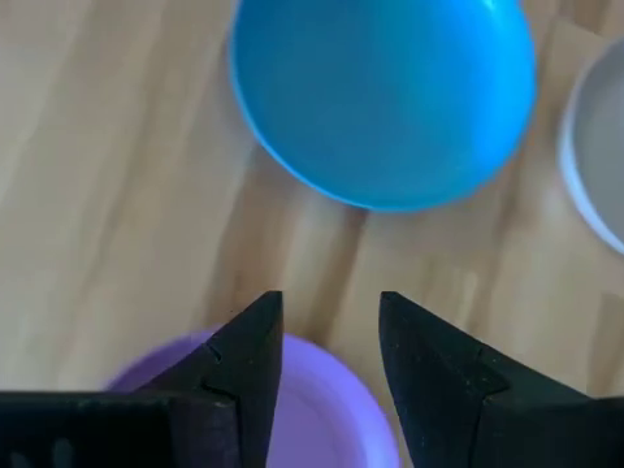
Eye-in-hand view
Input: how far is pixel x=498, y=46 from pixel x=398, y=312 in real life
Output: approx. 276 millimeters
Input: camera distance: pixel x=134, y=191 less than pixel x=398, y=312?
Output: no
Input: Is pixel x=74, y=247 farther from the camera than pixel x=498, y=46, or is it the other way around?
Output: pixel x=498, y=46
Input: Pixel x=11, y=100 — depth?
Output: approx. 258 millimeters
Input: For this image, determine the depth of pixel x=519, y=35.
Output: approx. 286 millimeters
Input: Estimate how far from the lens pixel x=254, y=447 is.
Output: approx. 69 millimeters
